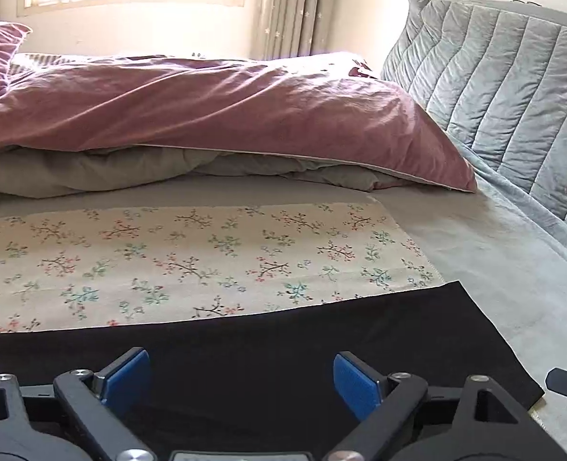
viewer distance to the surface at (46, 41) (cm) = 169.0
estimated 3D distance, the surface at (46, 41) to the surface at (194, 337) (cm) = 237.9
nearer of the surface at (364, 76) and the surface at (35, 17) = surface at (364, 76)
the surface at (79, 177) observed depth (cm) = 50.8
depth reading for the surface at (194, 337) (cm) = 33.0
